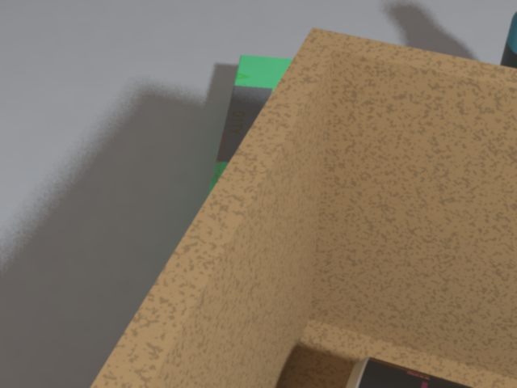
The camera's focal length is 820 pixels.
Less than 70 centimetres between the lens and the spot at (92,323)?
yes
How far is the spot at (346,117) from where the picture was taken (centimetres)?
Depth: 34.8 centimetres.
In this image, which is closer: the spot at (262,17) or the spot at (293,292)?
The spot at (293,292), it seems.
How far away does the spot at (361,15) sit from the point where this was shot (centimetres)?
Roughly 69.0 centimetres from the viewpoint.
